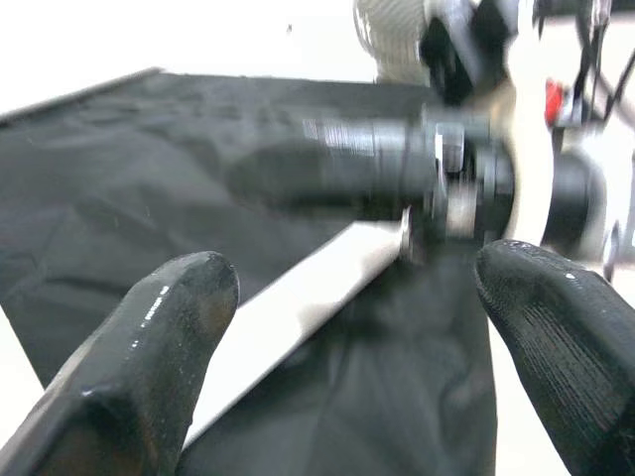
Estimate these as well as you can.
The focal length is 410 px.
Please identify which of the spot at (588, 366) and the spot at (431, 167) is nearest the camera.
spot at (588, 366)
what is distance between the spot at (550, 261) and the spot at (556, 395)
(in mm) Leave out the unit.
25
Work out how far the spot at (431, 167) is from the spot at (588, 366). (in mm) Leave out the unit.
78
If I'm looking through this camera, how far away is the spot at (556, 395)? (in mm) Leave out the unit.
70
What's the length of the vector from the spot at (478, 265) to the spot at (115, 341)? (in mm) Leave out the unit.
85
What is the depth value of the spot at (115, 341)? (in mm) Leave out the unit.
61
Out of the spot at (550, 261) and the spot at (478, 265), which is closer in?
spot at (550, 261)
